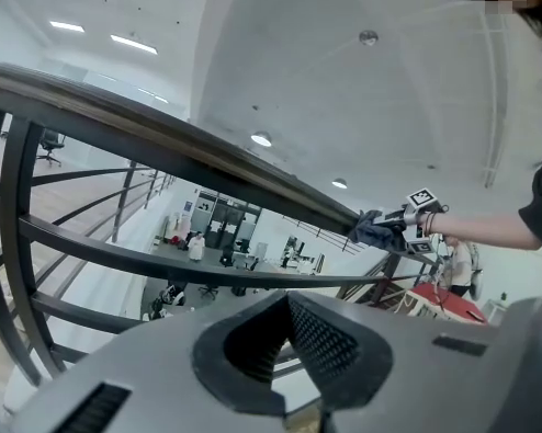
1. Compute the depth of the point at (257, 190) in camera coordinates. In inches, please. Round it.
About 12 in.
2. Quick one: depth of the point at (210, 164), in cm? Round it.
About 26 cm.
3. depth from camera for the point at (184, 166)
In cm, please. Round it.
About 25 cm.
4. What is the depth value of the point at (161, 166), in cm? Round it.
About 23 cm.
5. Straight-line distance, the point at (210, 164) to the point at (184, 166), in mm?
About 41 mm.
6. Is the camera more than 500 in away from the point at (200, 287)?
No.
